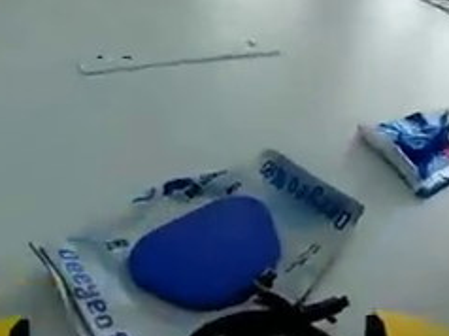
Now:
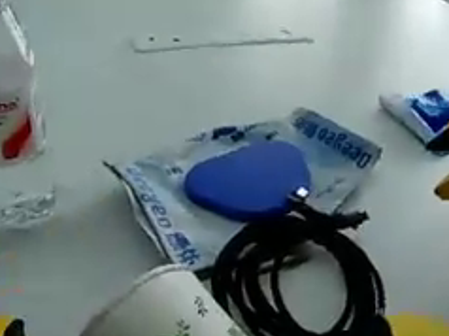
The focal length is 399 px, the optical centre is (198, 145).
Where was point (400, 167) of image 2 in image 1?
[384, 216]
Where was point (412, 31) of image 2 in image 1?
[388, 38]
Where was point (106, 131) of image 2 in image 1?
[41, 185]
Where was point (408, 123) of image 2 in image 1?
[390, 158]
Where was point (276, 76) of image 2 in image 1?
[239, 102]
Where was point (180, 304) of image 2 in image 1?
out of view
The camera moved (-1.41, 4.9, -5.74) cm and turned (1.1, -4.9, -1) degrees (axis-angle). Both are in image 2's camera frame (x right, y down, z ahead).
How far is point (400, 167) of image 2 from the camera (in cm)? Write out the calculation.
Match in image 1: (384, 216)
Lens distortion: too large to triangulate
Depth ≈ 35.2 cm
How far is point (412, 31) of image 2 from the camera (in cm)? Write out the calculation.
Match in image 1: (388, 38)
Lens distortion: too large to triangulate
Depth ≈ 75.8 cm
